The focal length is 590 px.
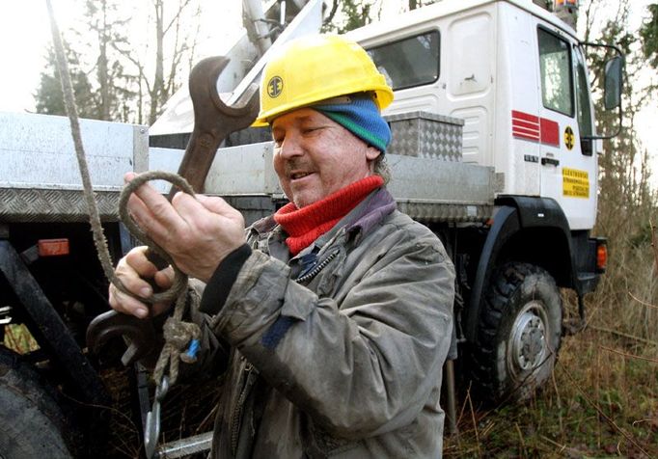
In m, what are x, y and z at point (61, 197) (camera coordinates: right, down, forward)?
(-0.95, -0.11, 2.09)

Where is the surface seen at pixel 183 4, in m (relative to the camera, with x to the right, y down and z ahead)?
(-3.15, -4.89, 12.79)

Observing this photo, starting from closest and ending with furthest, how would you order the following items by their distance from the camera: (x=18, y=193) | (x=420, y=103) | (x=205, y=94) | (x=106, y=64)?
(x=205, y=94) → (x=18, y=193) → (x=420, y=103) → (x=106, y=64)

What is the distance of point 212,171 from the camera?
3.07m

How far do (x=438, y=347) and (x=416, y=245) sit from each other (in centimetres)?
23

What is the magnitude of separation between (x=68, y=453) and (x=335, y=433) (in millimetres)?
1520

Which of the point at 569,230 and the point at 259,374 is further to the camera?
the point at 569,230

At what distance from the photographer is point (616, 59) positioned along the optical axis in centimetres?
452

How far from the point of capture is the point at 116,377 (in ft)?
11.4

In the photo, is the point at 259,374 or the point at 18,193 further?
the point at 18,193

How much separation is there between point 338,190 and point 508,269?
3026 mm

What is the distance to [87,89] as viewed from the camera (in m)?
15.0

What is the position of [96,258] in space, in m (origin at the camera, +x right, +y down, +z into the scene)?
(-1.04, 0.13, 2.64)

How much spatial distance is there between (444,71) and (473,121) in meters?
0.45

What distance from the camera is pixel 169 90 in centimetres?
1312

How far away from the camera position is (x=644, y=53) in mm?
9109

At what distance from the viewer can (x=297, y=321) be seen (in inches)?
38.3

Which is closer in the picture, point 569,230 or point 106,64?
point 569,230

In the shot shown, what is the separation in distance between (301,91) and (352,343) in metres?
0.71

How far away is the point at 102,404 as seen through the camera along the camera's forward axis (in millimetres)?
2299

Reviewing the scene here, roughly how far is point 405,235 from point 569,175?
3.78 m

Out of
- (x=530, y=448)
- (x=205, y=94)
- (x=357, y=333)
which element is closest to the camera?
(x=357, y=333)

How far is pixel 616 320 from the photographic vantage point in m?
6.47
